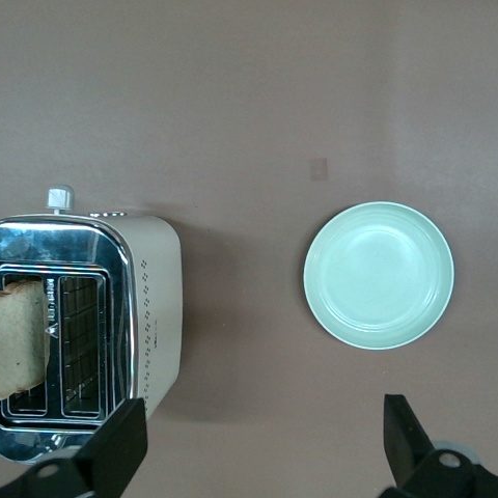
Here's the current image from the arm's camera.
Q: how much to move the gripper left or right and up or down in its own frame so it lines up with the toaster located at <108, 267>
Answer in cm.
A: You'd move 16.0 cm left and 3.1 cm up.
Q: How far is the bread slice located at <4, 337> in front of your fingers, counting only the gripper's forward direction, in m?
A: Something like 0.189 m.
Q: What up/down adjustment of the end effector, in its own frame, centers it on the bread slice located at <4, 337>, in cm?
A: You'd move 3.0 cm down.
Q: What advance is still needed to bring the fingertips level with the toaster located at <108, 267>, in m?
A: About 0.209 m, forward only.
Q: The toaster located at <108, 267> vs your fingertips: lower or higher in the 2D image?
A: In the 2D image, the toaster located at <108, 267> appears higher than the fingertips.
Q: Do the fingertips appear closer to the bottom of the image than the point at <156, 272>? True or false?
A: True.
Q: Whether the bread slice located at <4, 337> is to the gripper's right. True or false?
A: False
